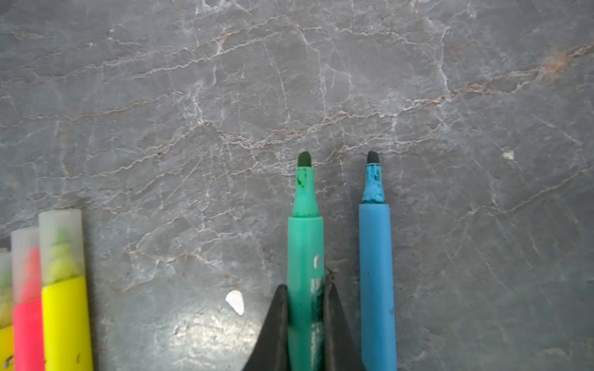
### Depth-wise, which is further back, the uncapped green pen at column 304, row 250 or the point at column 445, row 342?
point at column 445, row 342

### 6 cm: is the point at column 177, row 239 farther than that from the camera? Reply YES or NO.
YES.

### What's the distance from my viewpoint to the uncapped blue pen at column 376, row 273 (centimeters)?
9.5

### distance from the uncapped green pen at column 304, row 250 to the point at column 176, row 186 (centimeters)?
8.7

### I'm checking: the point at column 176, row 186 further than 5.4 cm from the camera? Reply YES or NO.
YES.

### How far is the point at column 336, row 262 from me, looking through this camera (centimeters)?
11.0

### Give me the range from the camera to the point at column 398, row 65. Report lengths in centimeters.
12.4

